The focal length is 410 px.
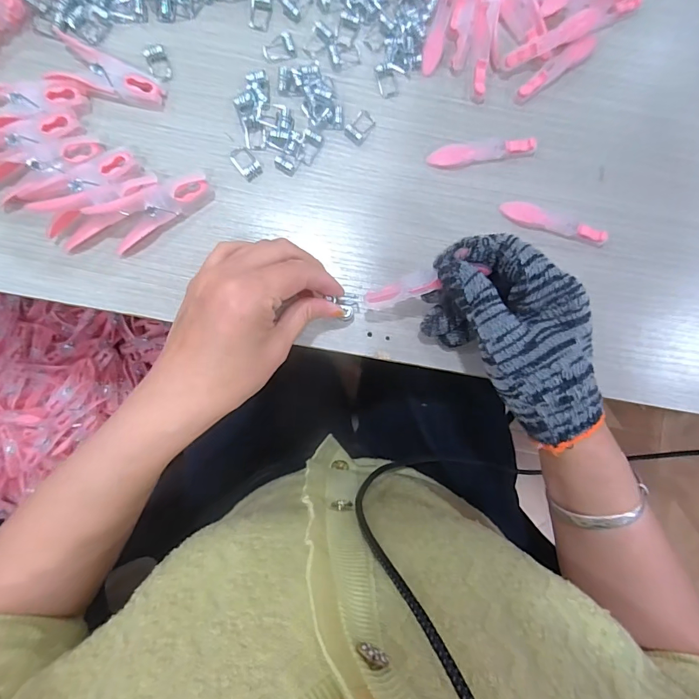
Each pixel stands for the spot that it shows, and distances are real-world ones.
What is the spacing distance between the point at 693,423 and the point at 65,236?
132.1cm

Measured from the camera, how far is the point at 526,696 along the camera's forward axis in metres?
0.160

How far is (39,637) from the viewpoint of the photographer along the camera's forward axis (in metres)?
0.244

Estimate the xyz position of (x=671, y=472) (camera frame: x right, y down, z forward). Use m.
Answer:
(0.803, 0.307, 1.017)

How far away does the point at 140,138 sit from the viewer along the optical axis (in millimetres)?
301

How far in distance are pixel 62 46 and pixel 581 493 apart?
0.468 meters

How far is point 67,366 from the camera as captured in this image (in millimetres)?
665

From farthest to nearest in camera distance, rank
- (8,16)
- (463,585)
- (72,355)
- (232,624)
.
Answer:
1. (72,355)
2. (8,16)
3. (463,585)
4. (232,624)

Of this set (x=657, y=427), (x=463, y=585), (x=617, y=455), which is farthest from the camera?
(x=657, y=427)

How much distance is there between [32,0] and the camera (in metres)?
0.294

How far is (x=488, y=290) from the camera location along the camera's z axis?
0.239 metres

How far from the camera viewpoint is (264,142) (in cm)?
30.0

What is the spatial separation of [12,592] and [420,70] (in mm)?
436

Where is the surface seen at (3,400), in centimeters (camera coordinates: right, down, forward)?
(-52.9, 7.7, 63.7)

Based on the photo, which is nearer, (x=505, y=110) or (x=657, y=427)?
(x=505, y=110)

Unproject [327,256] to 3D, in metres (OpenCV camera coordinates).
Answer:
(-0.016, -0.068, 0.299)

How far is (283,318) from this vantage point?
0.832ft

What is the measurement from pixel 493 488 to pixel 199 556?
30.4 cm

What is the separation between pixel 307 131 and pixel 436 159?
0.313ft

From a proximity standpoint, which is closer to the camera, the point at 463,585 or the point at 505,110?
the point at 463,585

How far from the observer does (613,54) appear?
30.9cm

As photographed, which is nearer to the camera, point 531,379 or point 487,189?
point 531,379

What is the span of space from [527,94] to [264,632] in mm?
373
